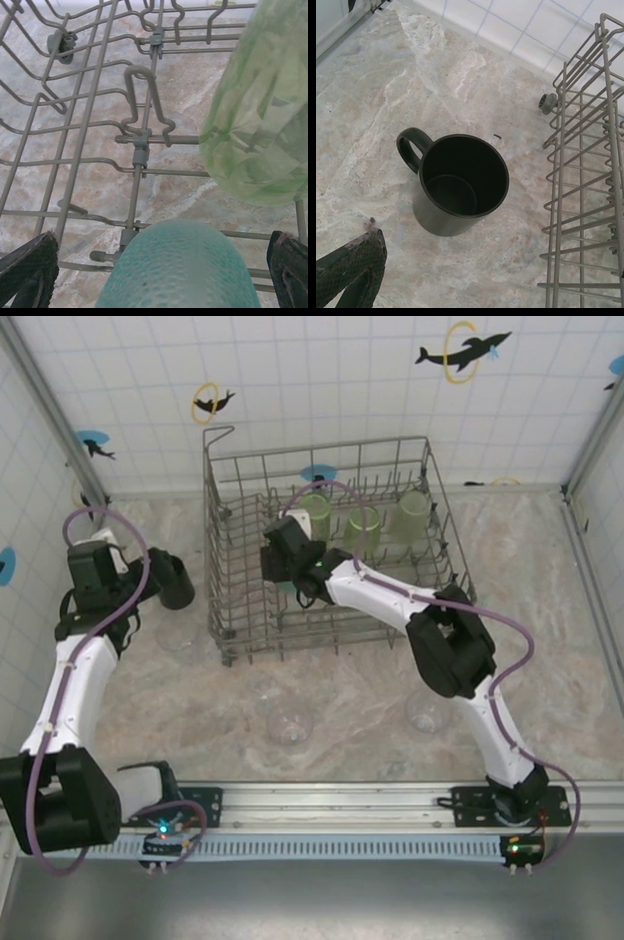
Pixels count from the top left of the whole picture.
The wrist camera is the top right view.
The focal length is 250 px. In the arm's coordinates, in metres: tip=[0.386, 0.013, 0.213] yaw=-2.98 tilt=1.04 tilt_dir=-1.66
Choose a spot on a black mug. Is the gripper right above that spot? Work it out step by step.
Black mug: pixel (459, 183)
Where the gripper would land: (430, 275)
Offset right in the picture ≈ 0.021 m
Offset up in the picture ≈ 0.105 m
Picture right, in the arm's axes = (cos(yaw), sin(yaw)) = (cos(-2.98), sin(-2.98)) = (-0.987, -0.161)
Picture up, in the arm's axes = (-sin(yaw), cos(yaw)) = (0.161, -0.987)
Move = offset right × picture right + offset up × picture up = 0.021 × (-0.987, -0.161) + 0.105 × (0.161, -0.987) = (-0.004, -0.107) m
Target = tip + move = (0.386, 0.013) + (-0.004, -0.107) = (0.382, -0.094) m
Length of the move = √((-0.004)² + (-0.107)²) = 0.107 m
Lined up (within 0.02 m)? 0.107 ≥ 0.02, so no
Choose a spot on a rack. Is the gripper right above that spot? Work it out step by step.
Rack: pixel (581, 192)
Where the gripper would land: (430, 275)
Offset right in the picture ≈ 0.204 m
Offset up in the picture ≈ 0.118 m
Picture right, in the arm's axes = (cos(yaw), sin(yaw)) = (cos(-2.98), sin(-2.98)) = (-0.987, -0.161)
Picture up, in the arm's axes = (-sin(yaw), cos(yaw)) = (0.161, -0.987)
Move = offset right × picture right + offset up × picture up = 0.204 × (-0.987, -0.161) + 0.118 × (0.161, -0.987) = (-0.182, -0.149) m
Target = tip + move = (0.386, 0.013) + (-0.182, -0.149) = (0.204, -0.136) m
Length of the move = √((-0.182)² + (-0.149)²) = 0.235 m
Lined up (within 0.02 m)? 0.235 ≥ 0.02, so no
